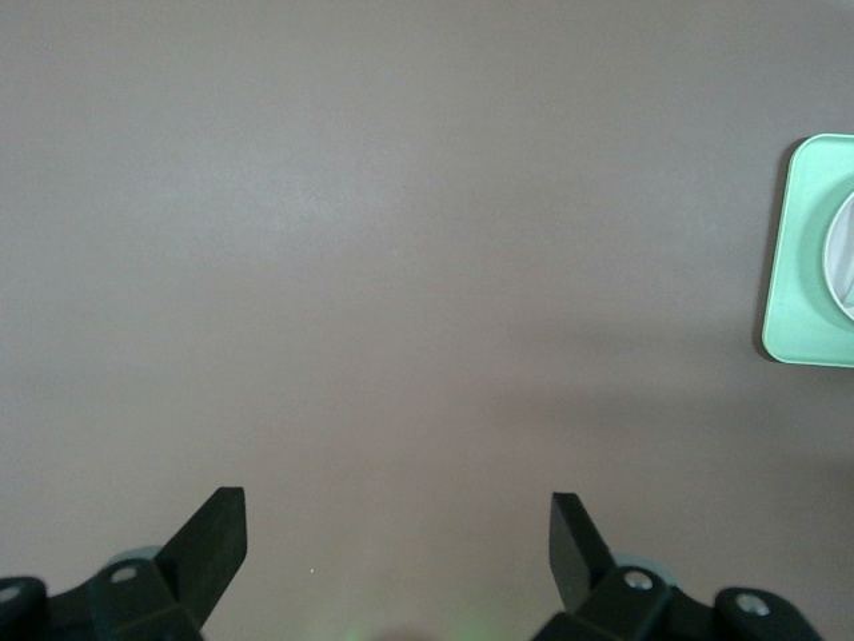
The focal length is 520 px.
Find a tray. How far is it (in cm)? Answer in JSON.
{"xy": [802, 269], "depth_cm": 60.6}
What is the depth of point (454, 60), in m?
0.593
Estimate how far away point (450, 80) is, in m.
0.596
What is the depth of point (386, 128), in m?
0.604
